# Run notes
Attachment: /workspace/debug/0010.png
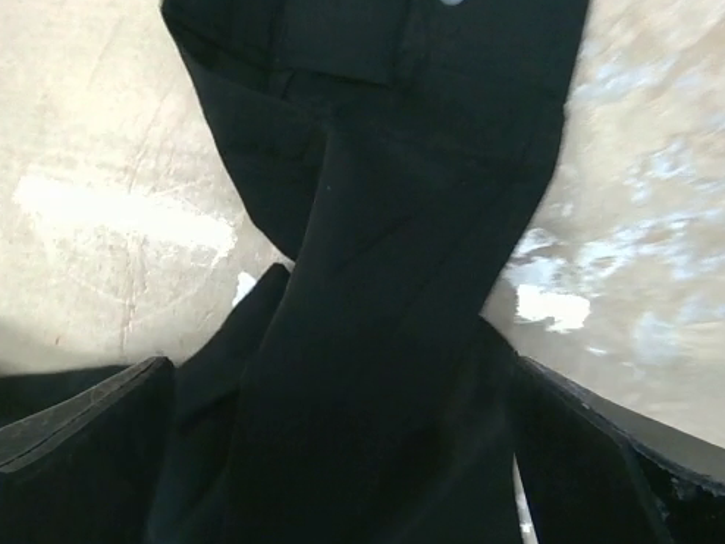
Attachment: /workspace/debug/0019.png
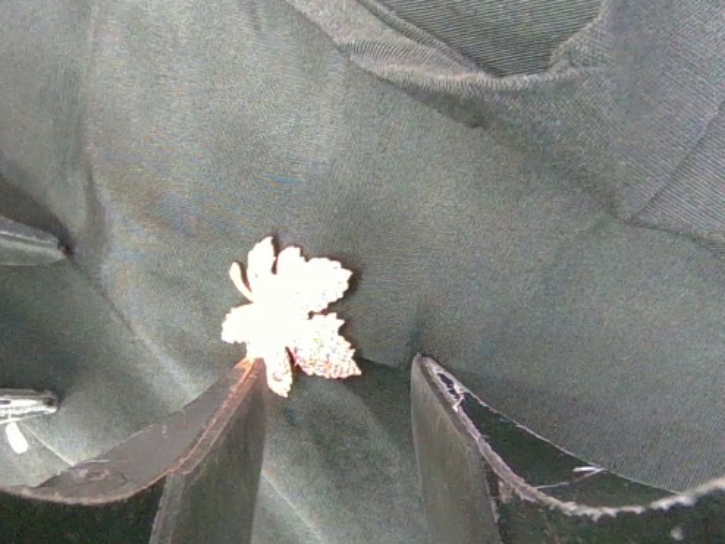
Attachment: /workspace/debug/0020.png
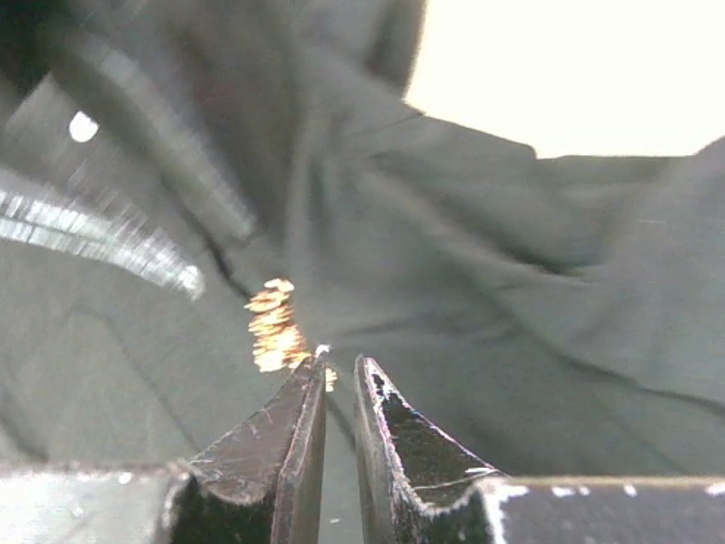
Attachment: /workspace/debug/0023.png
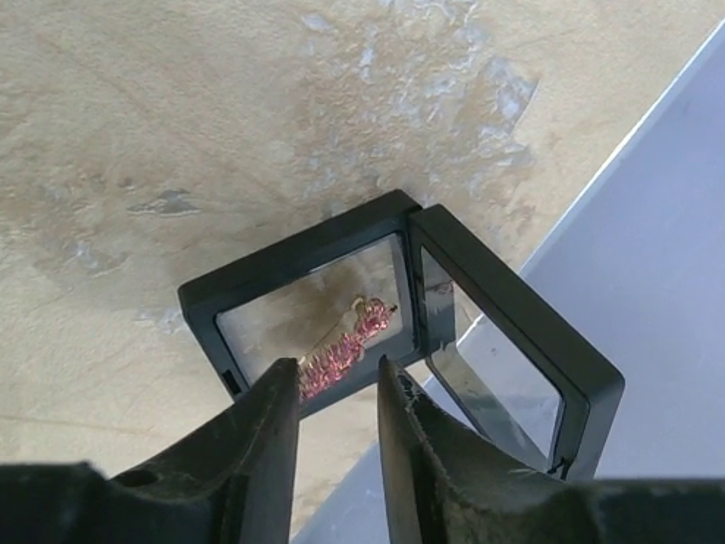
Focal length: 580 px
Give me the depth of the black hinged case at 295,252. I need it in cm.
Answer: 15.3 cm
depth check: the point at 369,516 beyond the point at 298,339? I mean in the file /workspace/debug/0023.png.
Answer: yep
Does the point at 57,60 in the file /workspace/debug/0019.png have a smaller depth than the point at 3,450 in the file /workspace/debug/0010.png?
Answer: nope
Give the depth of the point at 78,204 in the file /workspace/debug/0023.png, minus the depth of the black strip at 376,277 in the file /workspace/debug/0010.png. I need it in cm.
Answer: -7.9 cm
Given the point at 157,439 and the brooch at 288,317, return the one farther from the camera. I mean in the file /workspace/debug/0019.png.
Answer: the brooch at 288,317
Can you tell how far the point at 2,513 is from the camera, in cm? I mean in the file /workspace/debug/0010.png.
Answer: 7.0 cm
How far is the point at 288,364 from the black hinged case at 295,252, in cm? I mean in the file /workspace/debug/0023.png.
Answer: 3.4 cm
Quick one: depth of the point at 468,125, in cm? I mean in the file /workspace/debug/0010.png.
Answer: 21.5 cm
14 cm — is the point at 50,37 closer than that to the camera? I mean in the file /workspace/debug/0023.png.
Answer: yep
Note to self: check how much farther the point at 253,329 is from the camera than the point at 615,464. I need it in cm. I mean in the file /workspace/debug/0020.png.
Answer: 3.9 cm
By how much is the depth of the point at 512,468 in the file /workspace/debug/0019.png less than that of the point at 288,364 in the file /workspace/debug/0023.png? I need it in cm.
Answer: 5.4 cm
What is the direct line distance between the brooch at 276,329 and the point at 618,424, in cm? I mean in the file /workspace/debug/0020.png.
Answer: 12.7 cm
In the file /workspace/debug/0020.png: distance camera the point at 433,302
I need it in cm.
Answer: 21.1 cm
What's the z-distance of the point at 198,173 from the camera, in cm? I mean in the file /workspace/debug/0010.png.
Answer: 23.3 cm
